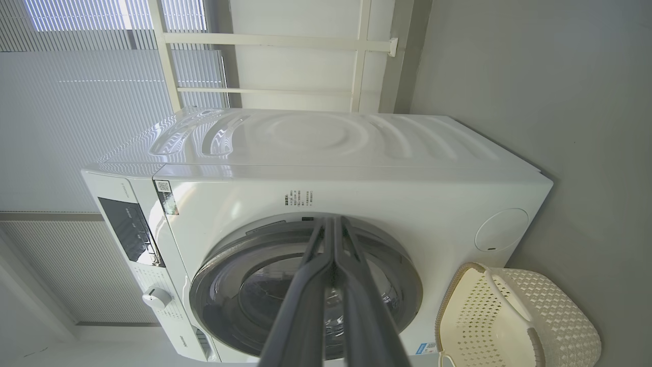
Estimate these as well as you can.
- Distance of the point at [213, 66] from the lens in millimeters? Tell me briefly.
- 1069 millimetres, roughly.
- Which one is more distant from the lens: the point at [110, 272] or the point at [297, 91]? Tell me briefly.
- The point at [110, 272], it's more distant.
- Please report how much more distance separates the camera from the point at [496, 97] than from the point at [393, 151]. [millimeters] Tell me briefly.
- 97 millimetres, approximately.
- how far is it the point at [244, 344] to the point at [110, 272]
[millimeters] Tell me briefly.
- It comes to 1638 millimetres.
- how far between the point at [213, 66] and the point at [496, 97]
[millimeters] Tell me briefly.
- It comes to 1066 millimetres.
